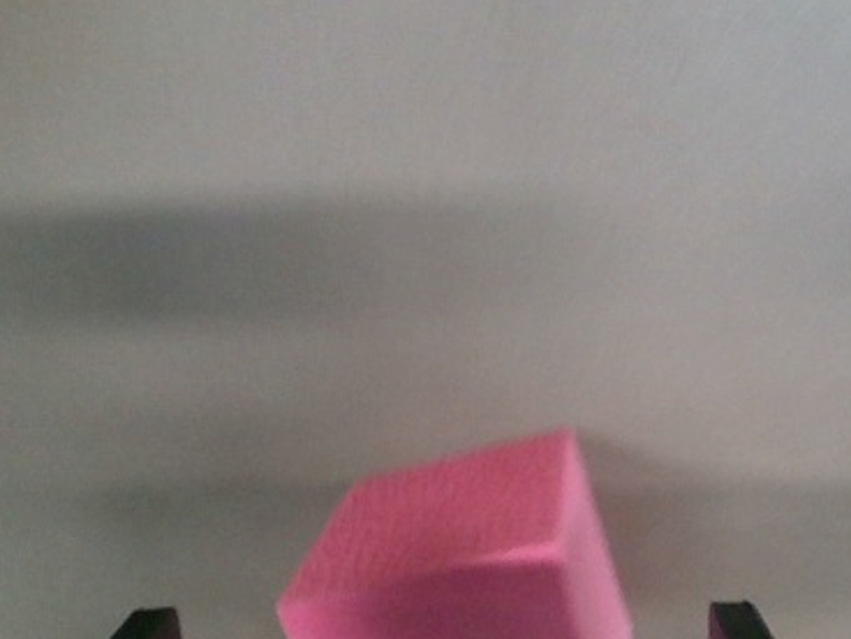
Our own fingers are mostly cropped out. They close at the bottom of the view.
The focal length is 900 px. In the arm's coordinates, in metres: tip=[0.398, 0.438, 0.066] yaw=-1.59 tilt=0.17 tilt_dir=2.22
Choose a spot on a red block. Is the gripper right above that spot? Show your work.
Red block: at (470, 635)
Where the gripper would land: (448, 616)
Offset right in the picture ≈ 0.005 m
Offset up in the picture ≈ -0.002 m
Picture right, in the arm's axes = (cos(yaw), sin(yaw)) = (cos(-1.59), sin(-1.59)) = (-0.019, -1.000)
Picture up, in the arm's axes = (-sin(yaw), cos(yaw)) = (1.000, -0.019)
Move = offset right × picture right + offset up × picture up = 0.005 × (-0.019, -1.000) + (-0.002) × (1.000, -0.019) = (-0.002, -0.005) m
New position = tip + move = (0.398, 0.438) + (-0.002, -0.005) = (0.396, 0.433) m
Distance to move = √((-0.002)² + (-0.005)²) = 0.005 m
Lined up (within 0.02 m)? 0.005 < 0.02, so yes
